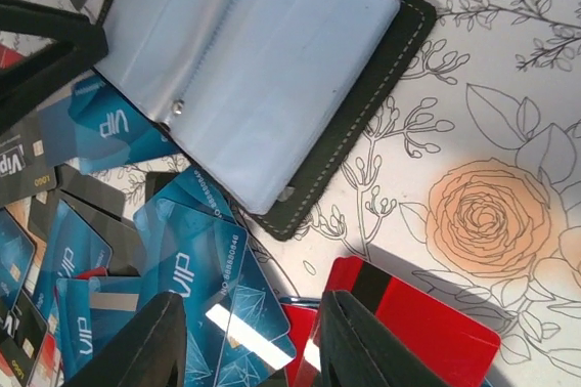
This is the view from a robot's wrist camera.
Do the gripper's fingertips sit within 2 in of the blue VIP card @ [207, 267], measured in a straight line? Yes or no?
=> no
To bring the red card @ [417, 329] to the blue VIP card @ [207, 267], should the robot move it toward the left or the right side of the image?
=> left
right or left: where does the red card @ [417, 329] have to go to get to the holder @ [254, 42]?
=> left
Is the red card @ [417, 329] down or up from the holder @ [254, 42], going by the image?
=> down
